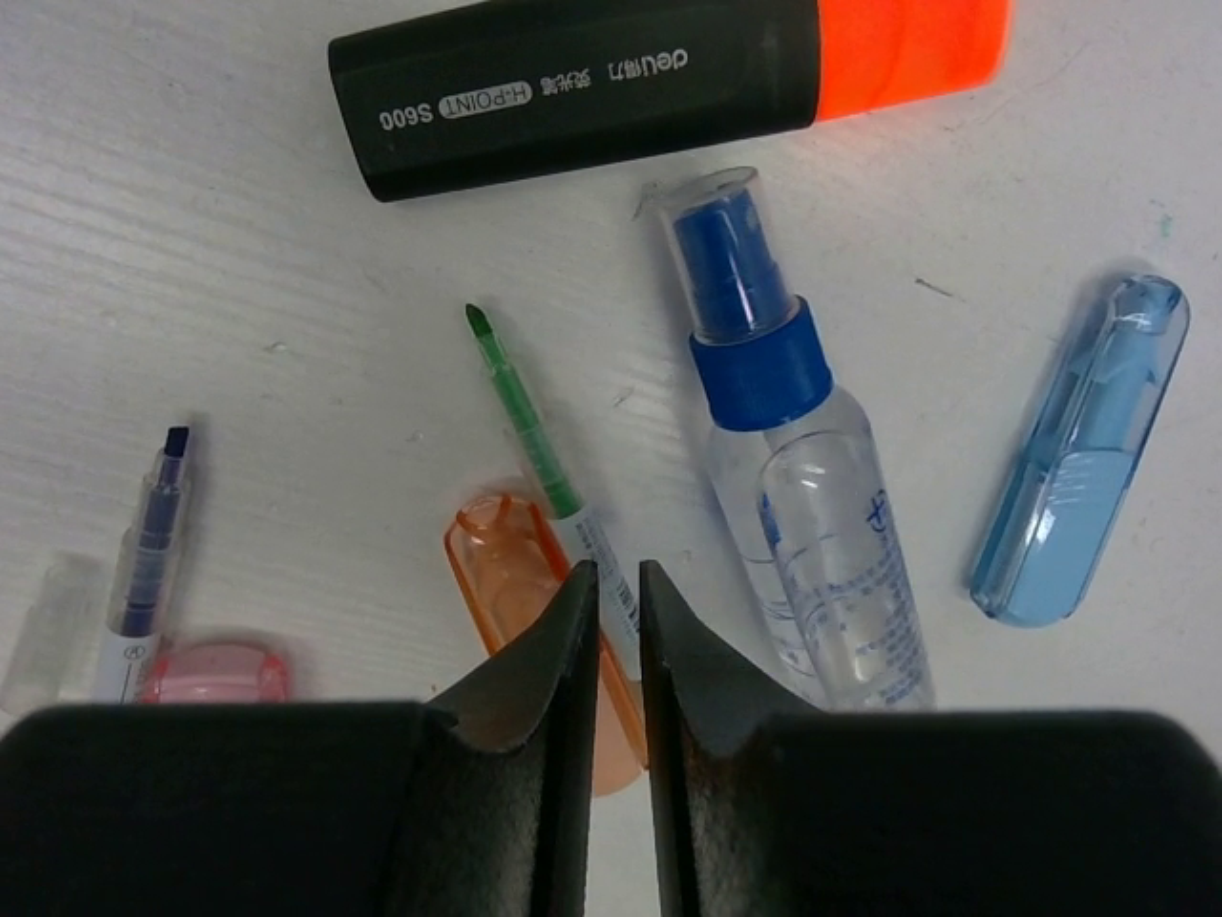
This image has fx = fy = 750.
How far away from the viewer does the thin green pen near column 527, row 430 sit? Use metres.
0.146 metres
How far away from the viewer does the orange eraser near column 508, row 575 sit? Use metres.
0.153 metres
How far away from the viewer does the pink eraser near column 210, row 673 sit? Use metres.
0.153 metres
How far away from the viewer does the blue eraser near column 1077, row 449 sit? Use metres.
0.163 metres
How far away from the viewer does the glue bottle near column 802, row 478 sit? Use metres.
0.144 metres
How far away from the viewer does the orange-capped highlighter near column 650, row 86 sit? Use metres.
0.113 metres
